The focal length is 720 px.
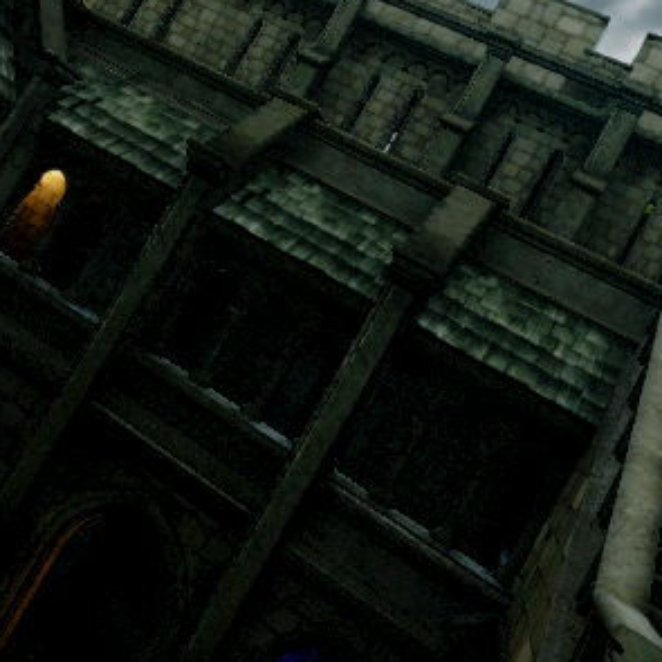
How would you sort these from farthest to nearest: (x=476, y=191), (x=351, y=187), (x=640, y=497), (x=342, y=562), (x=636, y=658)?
(x=351, y=187)
(x=476, y=191)
(x=342, y=562)
(x=640, y=497)
(x=636, y=658)

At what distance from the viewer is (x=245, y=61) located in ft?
52.3

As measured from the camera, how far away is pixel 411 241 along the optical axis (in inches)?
395

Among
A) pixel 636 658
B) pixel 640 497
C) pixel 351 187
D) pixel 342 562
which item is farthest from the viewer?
pixel 351 187

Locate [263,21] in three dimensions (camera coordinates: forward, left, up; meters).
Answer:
(15.93, 1.58, 7.29)

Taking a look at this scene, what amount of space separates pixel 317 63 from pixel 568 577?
1145cm

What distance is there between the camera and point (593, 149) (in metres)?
13.8

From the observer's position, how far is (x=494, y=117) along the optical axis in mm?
14597

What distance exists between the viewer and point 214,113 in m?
12.3

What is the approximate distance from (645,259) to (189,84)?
9199 millimetres

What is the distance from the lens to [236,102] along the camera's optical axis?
12.4 meters

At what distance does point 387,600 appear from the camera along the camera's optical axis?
379 inches

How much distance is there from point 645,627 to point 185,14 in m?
15.9

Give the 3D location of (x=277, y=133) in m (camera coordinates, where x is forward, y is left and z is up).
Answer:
(11.22, 0.88, 3.23)

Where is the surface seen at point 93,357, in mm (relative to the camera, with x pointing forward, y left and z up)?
(10658, 3516, -322)

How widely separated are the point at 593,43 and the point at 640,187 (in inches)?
123

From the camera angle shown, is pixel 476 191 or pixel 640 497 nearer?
pixel 640 497

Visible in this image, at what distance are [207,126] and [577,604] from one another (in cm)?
908

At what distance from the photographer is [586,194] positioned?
13.5m

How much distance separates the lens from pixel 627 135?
13.7 m

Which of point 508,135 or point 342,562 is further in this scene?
point 508,135

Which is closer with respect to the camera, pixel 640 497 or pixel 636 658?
pixel 636 658

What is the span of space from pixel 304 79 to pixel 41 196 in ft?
22.2
